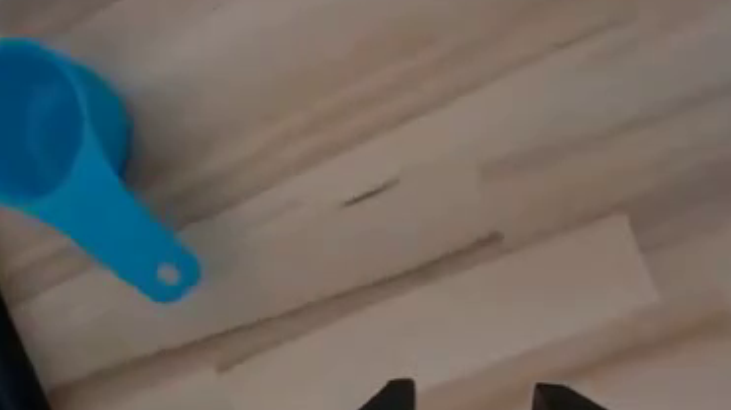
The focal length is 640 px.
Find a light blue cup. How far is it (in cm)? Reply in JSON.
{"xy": [36, 127], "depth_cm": 30.8}
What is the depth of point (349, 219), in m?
0.289
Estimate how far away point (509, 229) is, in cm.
27.4
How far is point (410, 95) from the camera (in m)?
0.276
